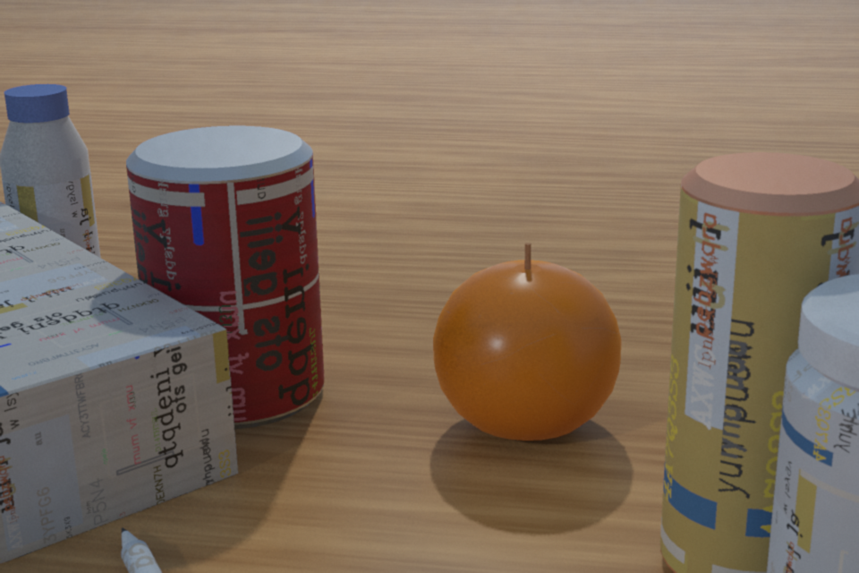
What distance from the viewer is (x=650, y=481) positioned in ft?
1.530

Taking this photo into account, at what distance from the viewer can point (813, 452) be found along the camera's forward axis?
1.059ft

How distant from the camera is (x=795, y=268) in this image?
0.350 metres

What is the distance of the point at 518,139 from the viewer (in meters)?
0.942

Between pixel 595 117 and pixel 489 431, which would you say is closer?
pixel 489 431

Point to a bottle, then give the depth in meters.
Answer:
[47,165], 0.618 meters

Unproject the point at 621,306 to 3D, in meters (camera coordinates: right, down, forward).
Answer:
(0.096, 0.010, 0.628)

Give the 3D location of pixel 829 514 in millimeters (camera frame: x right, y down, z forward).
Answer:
(103, 59, 323)

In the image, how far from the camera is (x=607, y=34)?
1357mm

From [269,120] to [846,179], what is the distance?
0.706 meters

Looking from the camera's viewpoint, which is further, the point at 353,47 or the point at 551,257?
the point at 353,47

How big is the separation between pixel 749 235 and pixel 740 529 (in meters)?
0.094

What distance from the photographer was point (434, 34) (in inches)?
54.11

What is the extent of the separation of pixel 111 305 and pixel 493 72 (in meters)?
0.751

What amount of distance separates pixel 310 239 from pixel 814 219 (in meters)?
0.222

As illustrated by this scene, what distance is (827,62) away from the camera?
1.196m

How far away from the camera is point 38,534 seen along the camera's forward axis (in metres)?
0.427

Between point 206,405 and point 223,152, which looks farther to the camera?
point 223,152
